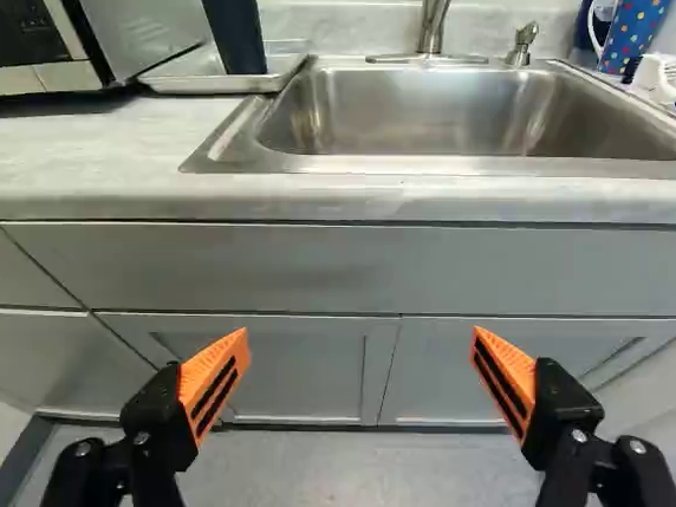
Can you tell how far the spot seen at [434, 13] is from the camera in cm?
61.0
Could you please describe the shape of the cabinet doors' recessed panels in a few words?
Rectangular
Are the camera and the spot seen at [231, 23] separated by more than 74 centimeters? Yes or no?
no
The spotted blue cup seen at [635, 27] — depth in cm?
47.7
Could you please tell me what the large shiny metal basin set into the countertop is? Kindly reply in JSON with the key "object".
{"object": "sink"}
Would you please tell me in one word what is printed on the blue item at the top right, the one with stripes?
Dots
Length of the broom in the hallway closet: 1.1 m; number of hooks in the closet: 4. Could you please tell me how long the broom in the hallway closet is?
1.1 m
